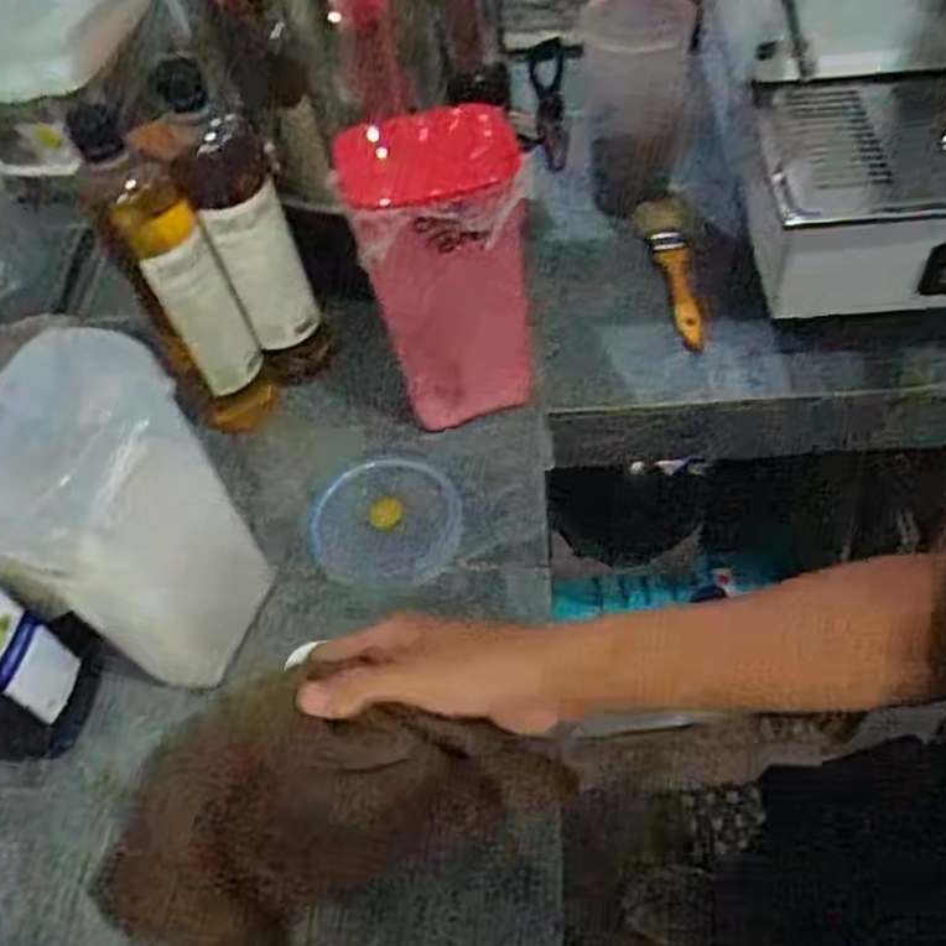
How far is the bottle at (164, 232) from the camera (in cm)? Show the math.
Opposite edges: (81, 103), (254, 427)
Actual span across the line of sight ~ 27.8 cm
Span in pixels = sqrt((254 - 81)**2 + (427 - 103)**2) = 367 px
Focal length ~ 860 px
Depth = focal length * actual span / span in pixels = 860 * 27.8 / 367 = 65.1 cm
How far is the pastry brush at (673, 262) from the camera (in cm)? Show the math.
Opposite edges: (641, 201), (702, 349)
Actual span across the line of sight ~ 15.4 cm
Span in pixels = sqrt((702 - 641)**2 + (349 - 201)**2) = 160 px
Depth = focal length * actual span / span in pixels = 860 * 15.4 / 160 = 82.8 cm
